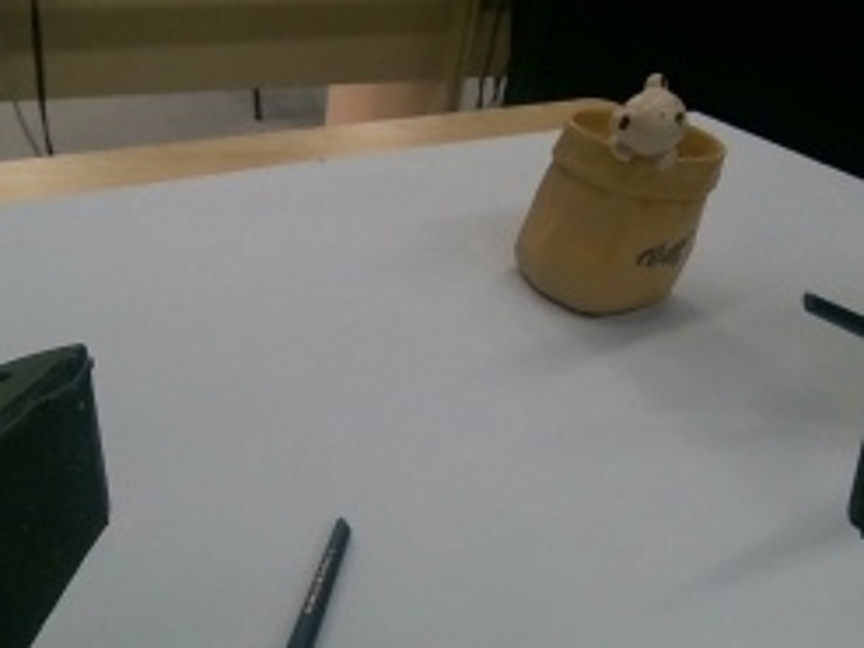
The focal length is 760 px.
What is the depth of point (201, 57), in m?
1.589
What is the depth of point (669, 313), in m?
0.371
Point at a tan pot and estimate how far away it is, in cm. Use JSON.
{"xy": [606, 236], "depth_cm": 33.2}
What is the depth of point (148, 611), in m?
0.196
